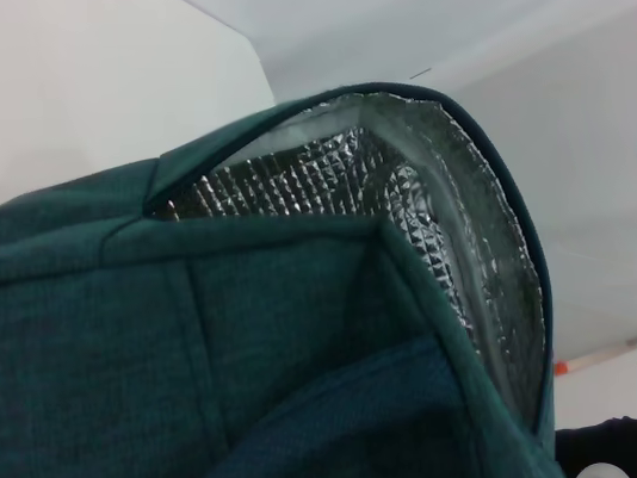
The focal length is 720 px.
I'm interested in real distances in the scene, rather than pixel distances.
- distance between the spot at (550, 244) and the spot at (568, 409): 49 cm
- camera-to-spot at (550, 244) distance: 142 cm
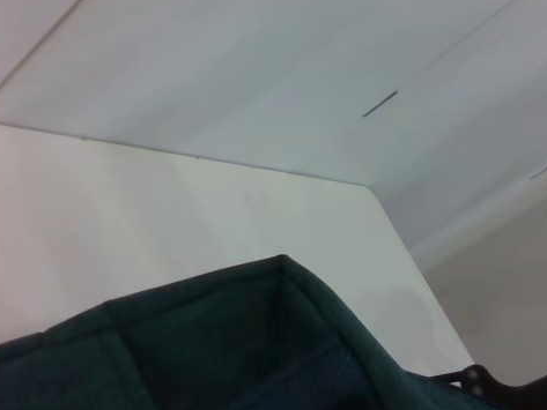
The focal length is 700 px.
- distance between the spot at (153, 94) and the spot at (109, 226): 10 cm
- camera-to-spot at (109, 226) distance: 49 cm
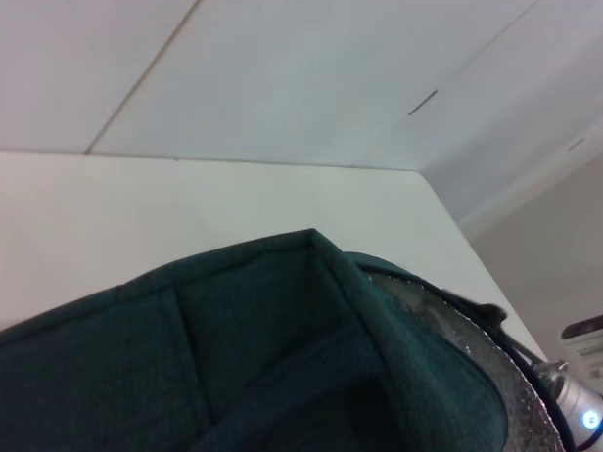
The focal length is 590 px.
- distance between the spot at (235, 210) and the spot at (128, 213): 12 cm
- camera-to-spot at (235, 210) distance: 56 cm
